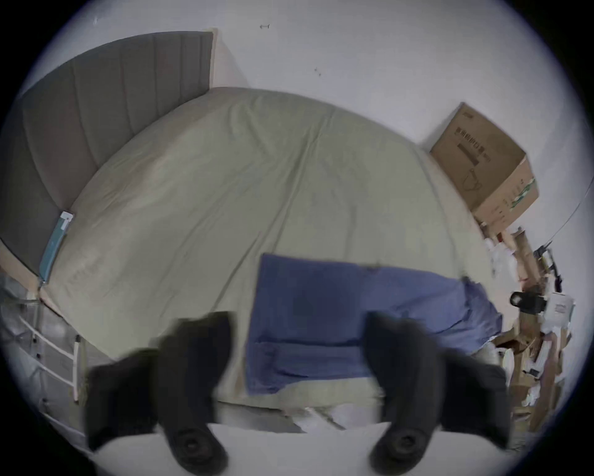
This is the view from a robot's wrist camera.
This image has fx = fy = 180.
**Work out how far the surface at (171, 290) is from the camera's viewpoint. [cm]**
Its depth is about 18.1 centimeters.

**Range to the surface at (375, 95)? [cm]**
72.5 centimeters, roughly.

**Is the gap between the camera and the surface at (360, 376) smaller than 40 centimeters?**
Yes.

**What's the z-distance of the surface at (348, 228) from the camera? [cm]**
Maybe 30.6 centimeters.

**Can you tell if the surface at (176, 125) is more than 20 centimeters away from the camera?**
Yes.

